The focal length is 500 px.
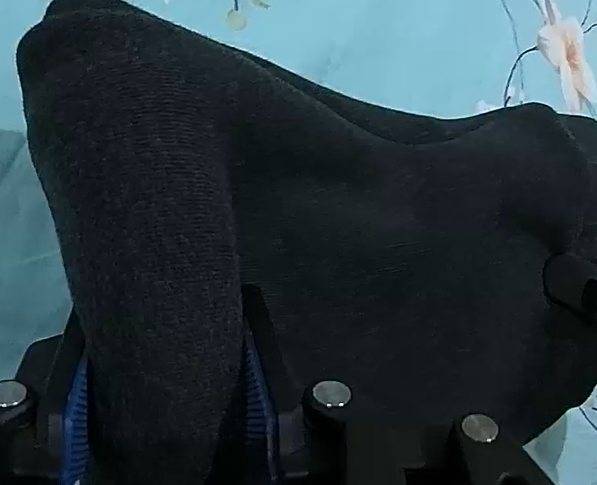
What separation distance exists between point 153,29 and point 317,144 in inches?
2.29

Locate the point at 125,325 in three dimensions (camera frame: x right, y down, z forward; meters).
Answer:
(-0.031, 0.016, 0.087)

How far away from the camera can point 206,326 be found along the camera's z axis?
9.4 cm

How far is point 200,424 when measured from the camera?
3.48 inches

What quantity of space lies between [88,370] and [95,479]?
26 millimetres

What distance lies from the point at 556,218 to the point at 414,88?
0.116 m

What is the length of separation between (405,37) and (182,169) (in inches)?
8.59

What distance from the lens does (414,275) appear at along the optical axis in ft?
0.500

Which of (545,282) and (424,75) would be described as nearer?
(545,282)

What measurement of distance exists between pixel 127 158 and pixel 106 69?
2.1 centimetres

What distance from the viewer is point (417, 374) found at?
0.151 metres

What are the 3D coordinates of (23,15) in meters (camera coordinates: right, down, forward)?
(-0.107, -0.090, 0.163)

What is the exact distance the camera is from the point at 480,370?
163 millimetres

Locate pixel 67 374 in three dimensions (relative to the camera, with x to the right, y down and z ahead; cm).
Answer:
(-4.0, 2.5, 8.1)

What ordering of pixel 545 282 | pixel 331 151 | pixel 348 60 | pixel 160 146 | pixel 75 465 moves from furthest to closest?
pixel 348 60, pixel 545 282, pixel 331 151, pixel 160 146, pixel 75 465

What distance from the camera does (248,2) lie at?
221mm

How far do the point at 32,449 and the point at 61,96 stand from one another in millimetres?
71

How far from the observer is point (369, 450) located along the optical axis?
0.073 meters

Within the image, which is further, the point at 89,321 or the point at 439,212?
the point at 439,212

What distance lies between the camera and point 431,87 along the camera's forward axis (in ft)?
0.883

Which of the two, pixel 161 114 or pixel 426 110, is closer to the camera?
pixel 161 114

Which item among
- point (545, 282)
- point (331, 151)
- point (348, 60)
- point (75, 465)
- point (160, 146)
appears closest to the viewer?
point (75, 465)

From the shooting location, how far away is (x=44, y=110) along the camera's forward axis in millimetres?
95
